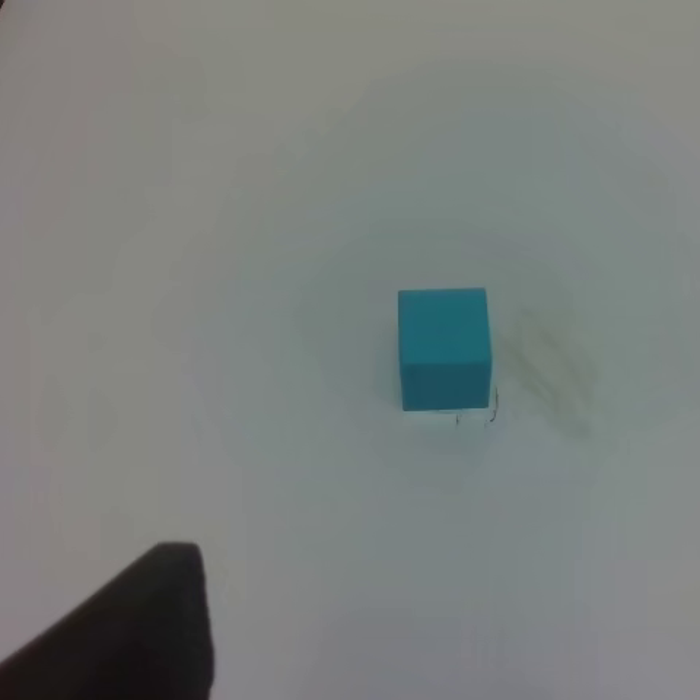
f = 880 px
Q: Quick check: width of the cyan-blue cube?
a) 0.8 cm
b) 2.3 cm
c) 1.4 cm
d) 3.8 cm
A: d
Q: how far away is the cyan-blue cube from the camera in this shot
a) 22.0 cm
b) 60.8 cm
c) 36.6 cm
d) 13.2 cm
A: c
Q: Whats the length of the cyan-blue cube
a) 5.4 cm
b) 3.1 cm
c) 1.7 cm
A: a
